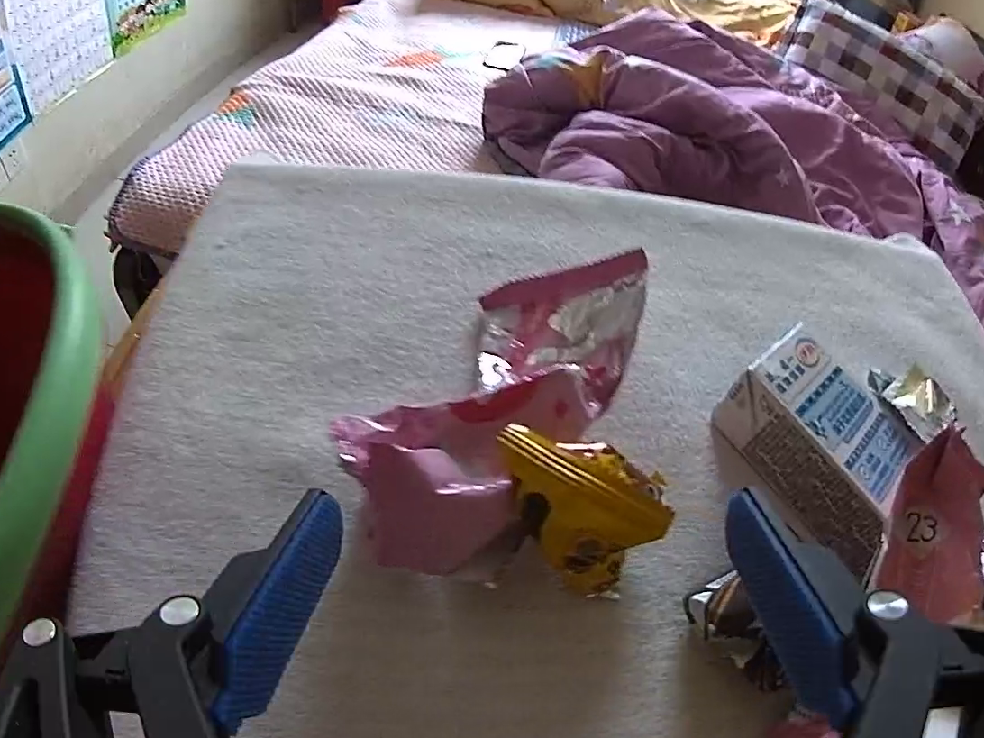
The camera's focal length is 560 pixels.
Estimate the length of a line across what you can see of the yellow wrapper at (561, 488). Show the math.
Physical size ≈ 5.1 cm
Endpoints: (499, 435), (632, 548)
Apparent size = √((632 - 499)² + (548 - 435)²) = 175 px
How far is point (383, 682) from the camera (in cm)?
14.6
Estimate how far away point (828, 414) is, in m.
0.198
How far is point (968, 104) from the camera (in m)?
1.123
